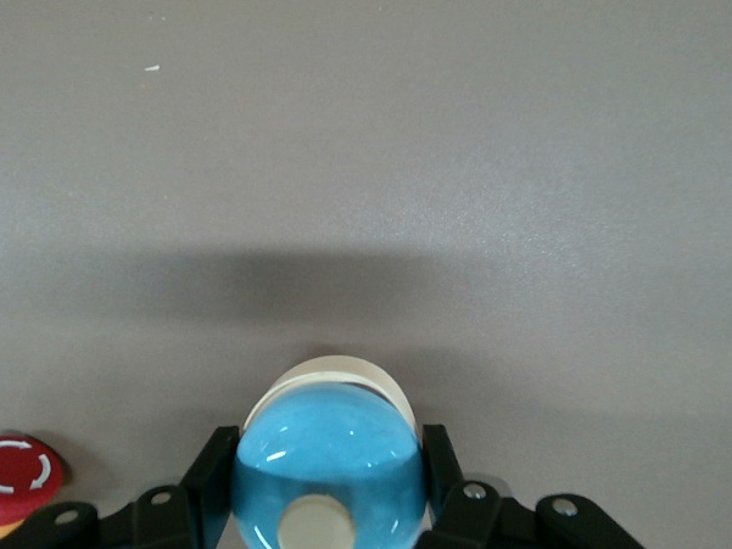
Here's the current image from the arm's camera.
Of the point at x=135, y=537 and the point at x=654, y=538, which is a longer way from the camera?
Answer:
the point at x=654, y=538
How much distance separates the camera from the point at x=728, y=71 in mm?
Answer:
about 182mm
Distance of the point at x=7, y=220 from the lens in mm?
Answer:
about 200mm
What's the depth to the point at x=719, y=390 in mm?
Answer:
about 185mm
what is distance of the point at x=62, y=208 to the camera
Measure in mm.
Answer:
about 198mm
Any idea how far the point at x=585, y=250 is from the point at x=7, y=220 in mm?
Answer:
about 242mm
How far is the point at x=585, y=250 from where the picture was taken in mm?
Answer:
about 187mm
